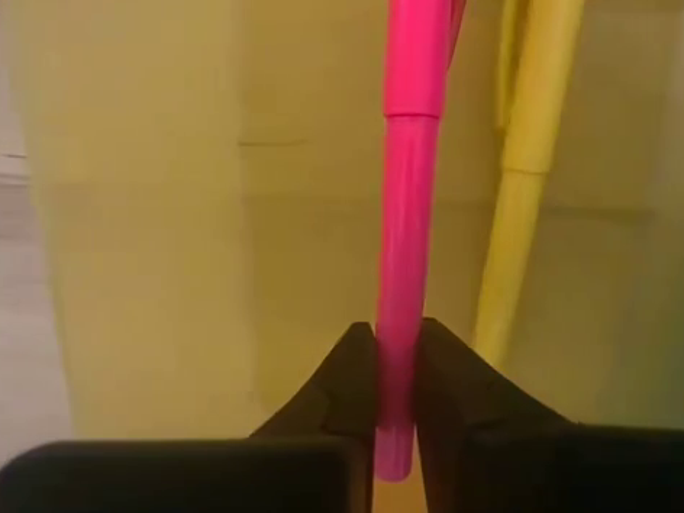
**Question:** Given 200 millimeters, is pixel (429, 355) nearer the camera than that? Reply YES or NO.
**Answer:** YES

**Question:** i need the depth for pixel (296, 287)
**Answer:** about 145 millimeters

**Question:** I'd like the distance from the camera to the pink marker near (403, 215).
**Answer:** about 88 millimeters

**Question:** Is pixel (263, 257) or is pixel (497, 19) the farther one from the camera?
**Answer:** pixel (263, 257)

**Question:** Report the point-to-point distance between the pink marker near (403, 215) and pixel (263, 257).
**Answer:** about 67 millimeters

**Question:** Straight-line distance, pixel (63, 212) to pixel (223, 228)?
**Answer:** about 57 millimeters

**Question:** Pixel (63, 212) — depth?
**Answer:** about 154 millimeters

